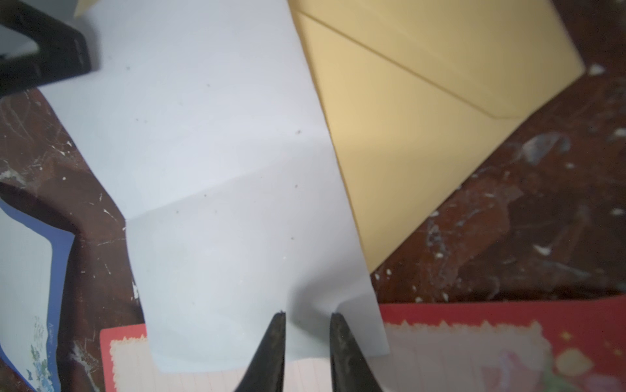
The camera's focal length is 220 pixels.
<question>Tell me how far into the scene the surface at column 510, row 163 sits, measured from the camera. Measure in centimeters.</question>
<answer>7.4cm</answer>
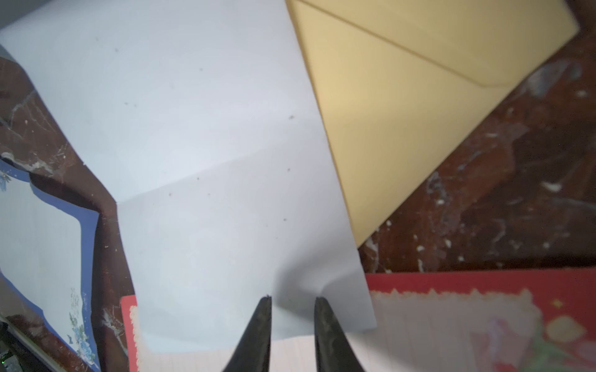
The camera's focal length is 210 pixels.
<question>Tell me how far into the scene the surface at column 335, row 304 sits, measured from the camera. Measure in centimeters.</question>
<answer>9.4cm</answer>
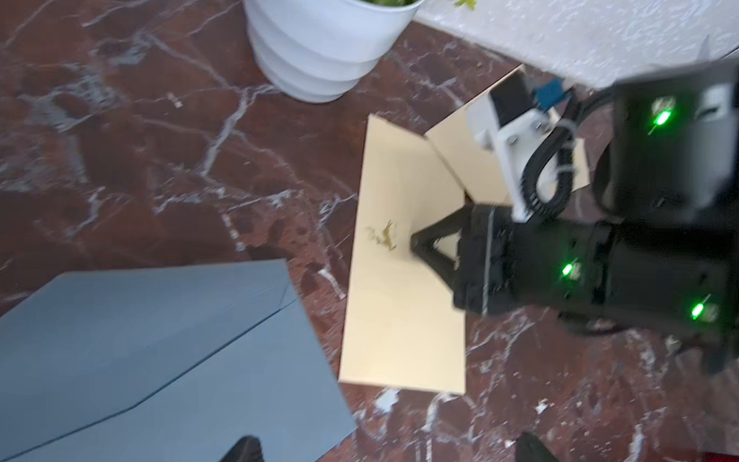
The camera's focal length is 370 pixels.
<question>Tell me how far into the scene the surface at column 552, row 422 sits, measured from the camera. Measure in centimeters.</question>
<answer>32.4cm</answer>
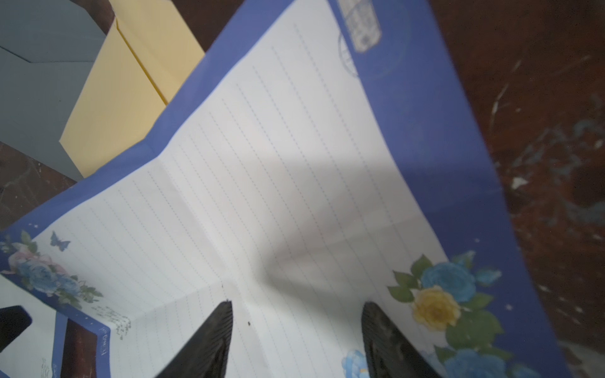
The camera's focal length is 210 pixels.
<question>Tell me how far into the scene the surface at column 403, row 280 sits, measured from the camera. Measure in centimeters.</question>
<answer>10.0cm</answer>
